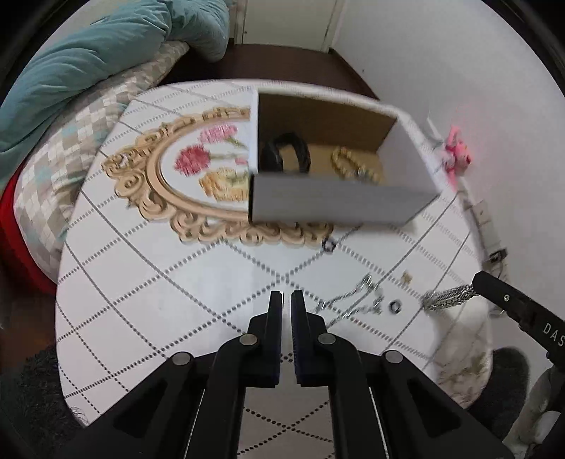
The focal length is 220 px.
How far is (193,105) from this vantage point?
0.259m

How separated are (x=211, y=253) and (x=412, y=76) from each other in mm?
1272

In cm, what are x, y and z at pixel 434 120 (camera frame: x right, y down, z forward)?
(68.8, -54.9, 70.9)

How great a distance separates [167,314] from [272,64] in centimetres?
173.9

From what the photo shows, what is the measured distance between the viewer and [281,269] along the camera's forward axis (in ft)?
0.612

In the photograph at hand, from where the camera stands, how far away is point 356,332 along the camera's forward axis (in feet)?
0.570

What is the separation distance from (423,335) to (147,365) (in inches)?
10.54

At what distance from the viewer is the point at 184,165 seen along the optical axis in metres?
0.213

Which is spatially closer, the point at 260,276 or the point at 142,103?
the point at 260,276

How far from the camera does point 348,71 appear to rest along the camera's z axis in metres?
1.345

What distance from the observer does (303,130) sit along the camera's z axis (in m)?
0.232

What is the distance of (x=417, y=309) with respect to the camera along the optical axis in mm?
191

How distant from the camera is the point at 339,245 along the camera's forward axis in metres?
0.205

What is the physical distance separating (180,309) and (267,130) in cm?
20.6

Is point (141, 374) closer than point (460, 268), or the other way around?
point (141, 374)

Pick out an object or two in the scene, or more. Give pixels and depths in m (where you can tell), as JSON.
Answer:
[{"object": "bead bracelet", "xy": [350, 166]}, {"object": "thin silver chain", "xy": [368, 282]}, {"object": "patterned table", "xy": [177, 282], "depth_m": 0.165}, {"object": "black ring", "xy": [394, 306]}, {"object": "open cardboard box", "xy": [335, 205], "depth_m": 0.180}, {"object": "black band", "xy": [286, 155]}]

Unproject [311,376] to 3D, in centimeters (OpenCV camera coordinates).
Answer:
(0.9, 4.5, 6.1)

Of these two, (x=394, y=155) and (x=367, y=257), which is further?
(x=394, y=155)
